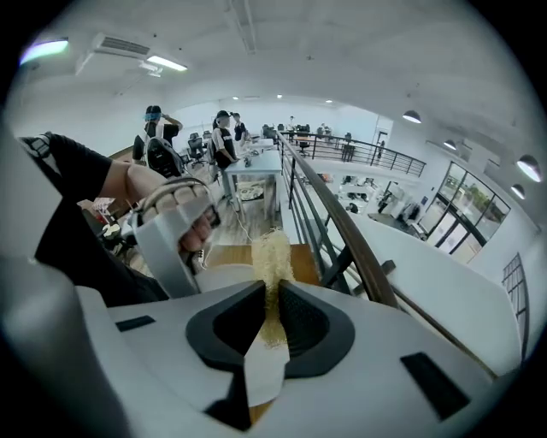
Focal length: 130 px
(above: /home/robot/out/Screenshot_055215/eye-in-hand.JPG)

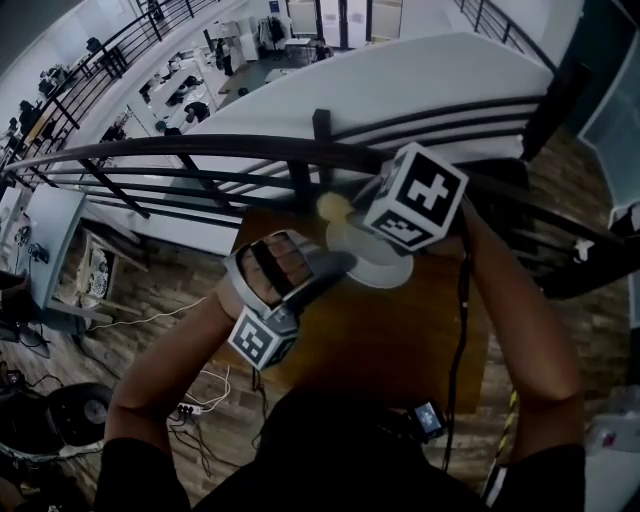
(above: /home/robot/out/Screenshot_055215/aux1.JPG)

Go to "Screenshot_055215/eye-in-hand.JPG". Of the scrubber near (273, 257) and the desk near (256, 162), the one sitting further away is the desk.
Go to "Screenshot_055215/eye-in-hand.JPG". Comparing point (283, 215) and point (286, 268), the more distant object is point (283, 215).
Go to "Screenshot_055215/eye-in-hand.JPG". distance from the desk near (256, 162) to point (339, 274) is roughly 190.6 cm
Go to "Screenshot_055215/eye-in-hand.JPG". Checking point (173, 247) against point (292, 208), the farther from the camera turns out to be point (292, 208).
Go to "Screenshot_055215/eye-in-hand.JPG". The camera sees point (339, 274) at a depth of 55.7 cm.
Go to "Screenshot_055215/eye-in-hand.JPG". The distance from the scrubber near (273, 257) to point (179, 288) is 8.2 cm.
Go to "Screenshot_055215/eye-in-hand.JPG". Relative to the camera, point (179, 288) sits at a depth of 8.2 cm.
